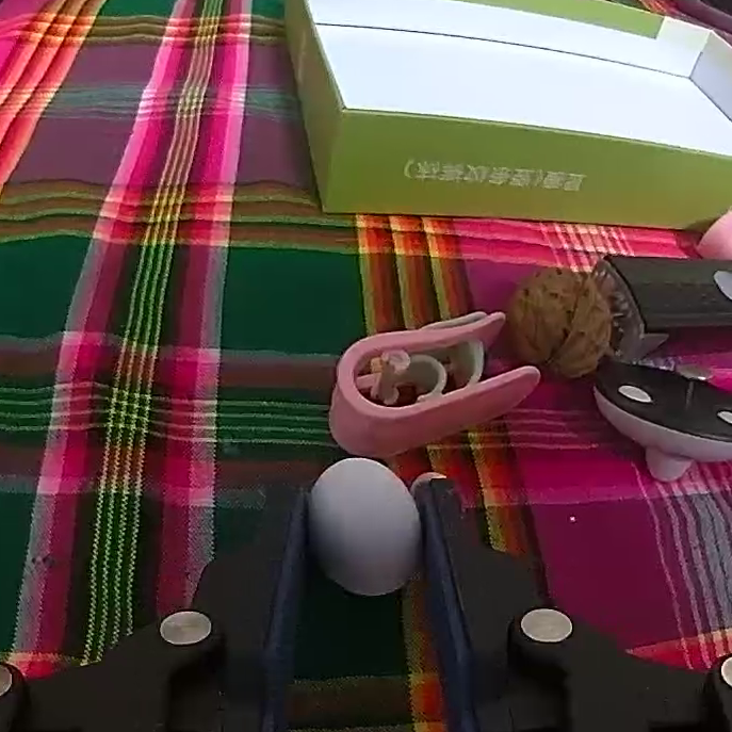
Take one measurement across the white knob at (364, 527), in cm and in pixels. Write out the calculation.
Actual size ≈ 2.5 cm
Endpoints: (364, 458), (364, 596)
Apparent size = 596 − 458 = 138 px
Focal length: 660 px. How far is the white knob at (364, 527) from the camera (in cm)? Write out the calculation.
Distance from the camera = focal length × actual size ÷ apparent size = 660 × 2.5 ÷ 138 = 12.0 cm
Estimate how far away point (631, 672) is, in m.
0.064
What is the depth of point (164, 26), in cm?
27.0
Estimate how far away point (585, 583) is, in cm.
12.9
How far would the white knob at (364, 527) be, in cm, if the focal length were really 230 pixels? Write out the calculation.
Distance from the camera = focal length × actual size ÷ apparent size = 230 × 2.5 ÷ 138 = 4.2 cm
